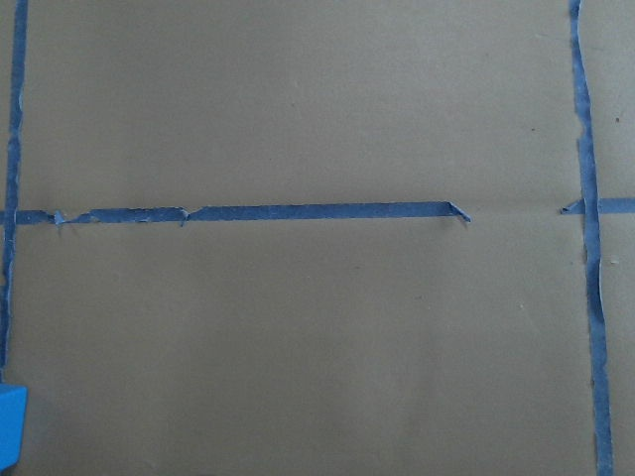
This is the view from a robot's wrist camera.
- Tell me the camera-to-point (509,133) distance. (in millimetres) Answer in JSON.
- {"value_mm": 307}
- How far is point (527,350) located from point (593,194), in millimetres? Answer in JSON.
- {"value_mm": 111}
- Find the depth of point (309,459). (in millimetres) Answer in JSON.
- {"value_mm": 294}
